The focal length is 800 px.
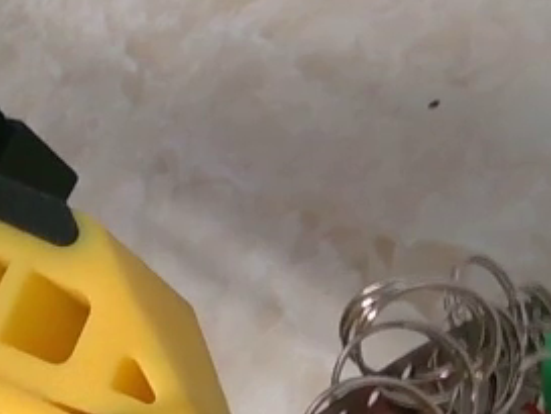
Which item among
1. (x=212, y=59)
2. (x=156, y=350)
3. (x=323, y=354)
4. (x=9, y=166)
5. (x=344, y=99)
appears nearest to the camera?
(x=156, y=350)

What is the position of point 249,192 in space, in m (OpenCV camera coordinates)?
(-0.011, -0.006, 0.331)

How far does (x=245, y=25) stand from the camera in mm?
387

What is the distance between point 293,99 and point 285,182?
0.135 ft

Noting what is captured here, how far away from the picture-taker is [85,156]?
0.41 m

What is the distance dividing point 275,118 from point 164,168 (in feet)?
0.20

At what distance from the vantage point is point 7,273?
108 millimetres

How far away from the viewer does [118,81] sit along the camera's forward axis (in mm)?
425

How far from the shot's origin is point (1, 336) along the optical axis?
0.10 m

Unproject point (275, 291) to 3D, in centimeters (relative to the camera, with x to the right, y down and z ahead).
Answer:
(0.0, 3.2, 29.9)

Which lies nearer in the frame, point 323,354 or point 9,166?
point 9,166

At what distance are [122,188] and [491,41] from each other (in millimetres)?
183

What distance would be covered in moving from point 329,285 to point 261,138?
84mm

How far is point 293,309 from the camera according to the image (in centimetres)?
29.1

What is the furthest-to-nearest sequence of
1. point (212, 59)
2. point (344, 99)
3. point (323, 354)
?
point (212, 59), point (344, 99), point (323, 354)

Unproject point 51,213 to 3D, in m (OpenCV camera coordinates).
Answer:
(-0.031, 0.001, 0.111)

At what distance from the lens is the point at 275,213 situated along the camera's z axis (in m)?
0.32

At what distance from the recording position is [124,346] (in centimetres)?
10.4

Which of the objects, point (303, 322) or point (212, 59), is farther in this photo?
point (212, 59)

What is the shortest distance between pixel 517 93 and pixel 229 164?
0.13 meters

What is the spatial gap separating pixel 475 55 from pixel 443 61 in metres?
0.01

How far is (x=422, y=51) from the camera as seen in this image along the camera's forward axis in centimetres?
31.4

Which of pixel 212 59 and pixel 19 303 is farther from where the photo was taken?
pixel 212 59
